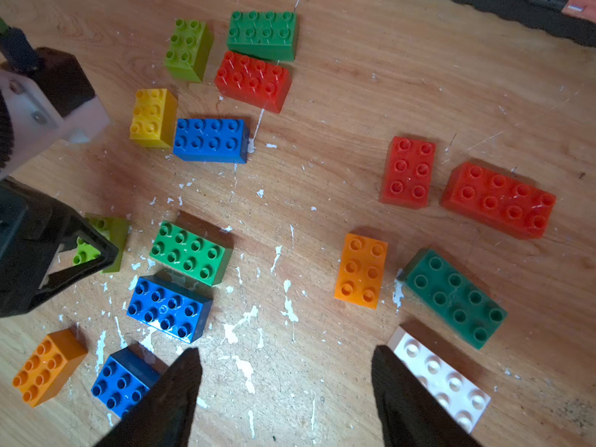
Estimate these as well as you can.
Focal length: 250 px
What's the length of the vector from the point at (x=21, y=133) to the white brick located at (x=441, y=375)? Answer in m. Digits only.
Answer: 0.304
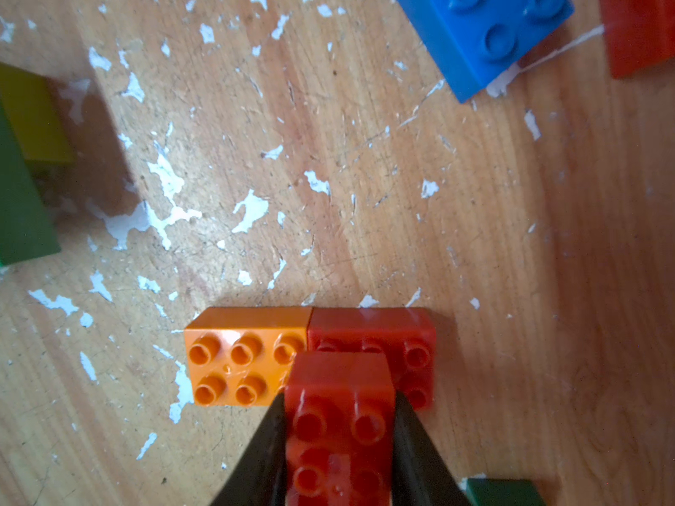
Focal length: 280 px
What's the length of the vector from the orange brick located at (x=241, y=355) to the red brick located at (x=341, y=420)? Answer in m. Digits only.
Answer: 0.052
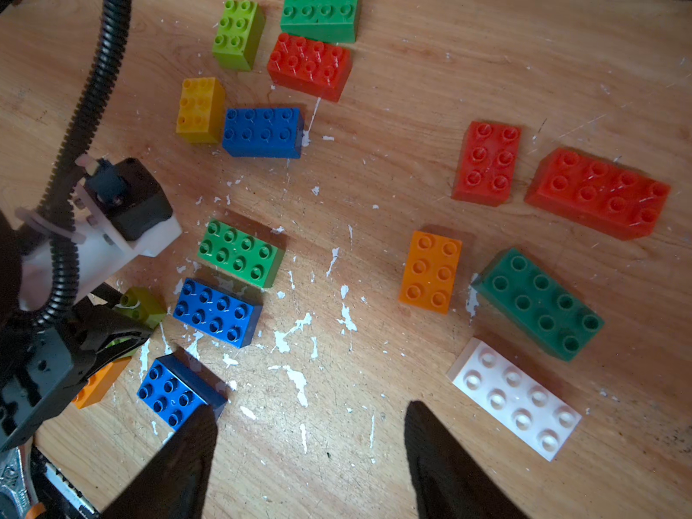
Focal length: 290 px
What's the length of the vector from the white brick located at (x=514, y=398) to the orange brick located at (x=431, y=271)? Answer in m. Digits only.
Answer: 0.085
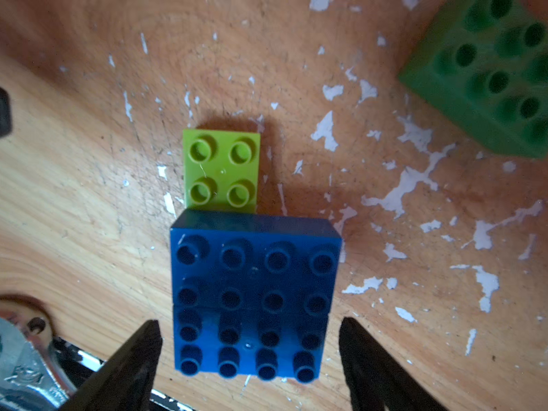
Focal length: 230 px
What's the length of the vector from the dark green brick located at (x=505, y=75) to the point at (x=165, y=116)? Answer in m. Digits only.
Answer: 0.138
